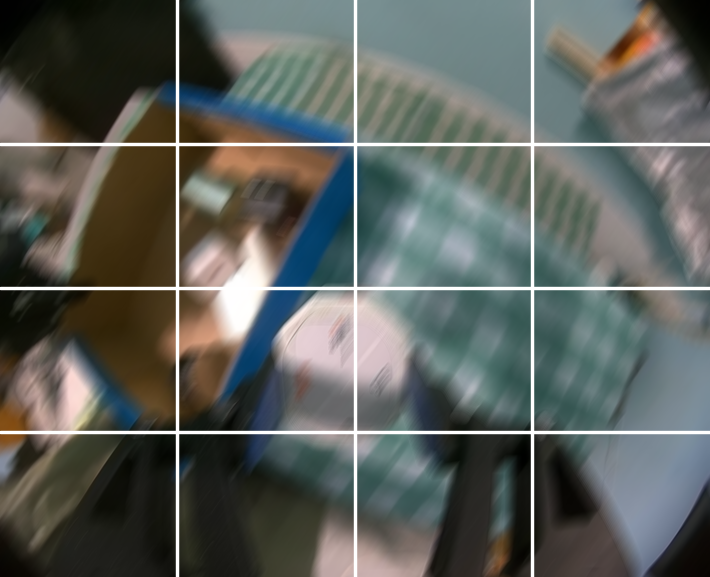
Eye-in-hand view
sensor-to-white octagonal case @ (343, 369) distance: 10.6 cm
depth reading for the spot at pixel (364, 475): 26.4 cm
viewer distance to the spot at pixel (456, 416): 7.2 cm
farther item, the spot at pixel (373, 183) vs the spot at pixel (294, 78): the spot at pixel (294, 78)
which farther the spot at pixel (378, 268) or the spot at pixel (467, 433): the spot at pixel (378, 268)
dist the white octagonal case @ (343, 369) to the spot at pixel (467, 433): 5.6 cm
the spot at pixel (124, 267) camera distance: 26.5 cm
